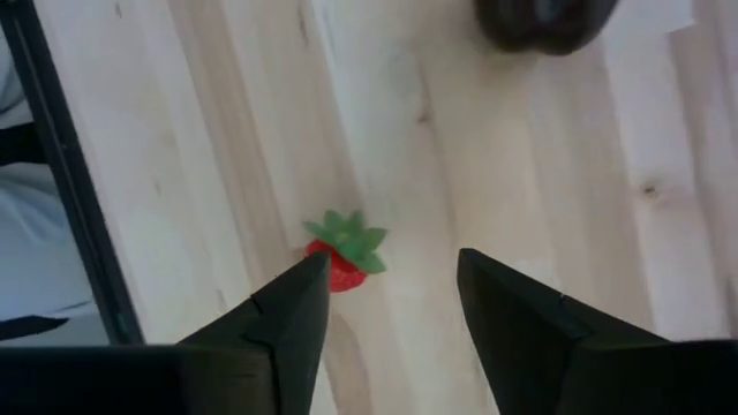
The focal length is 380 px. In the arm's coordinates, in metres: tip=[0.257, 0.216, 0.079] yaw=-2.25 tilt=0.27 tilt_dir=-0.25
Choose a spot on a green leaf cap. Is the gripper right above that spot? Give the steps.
Green leaf cap: at (345, 256)
Spot straight below the gripper: (405, 221)
Offset right in the picture ≈ -0.031 m
Offset up in the picture ≈ -0.019 m
Picture right, in the arm's axes = (cos(yaw), sin(yaw)) = (cos(-2.25), sin(-2.25)) = (-0.628, -0.778)
Picture up, in the arm's axes = (-sin(yaw), cos(yaw)) = (0.778, -0.628)
Move = offset right × picture right + offset up × picture up = -0.031 × (-0.628, -0.778) + (-0.019) × (0.778, -0.628) = (0.005, 0.036) m
New position = tip + move = (0.257, 0.216) + (0.005, 0.036) = (0.262, 0.252) m
Distance to move = √(0.005² + 0.036²) = 0.036 m
Lined up (within 0.02 m)? 0.036 ≥ 0.02, so no
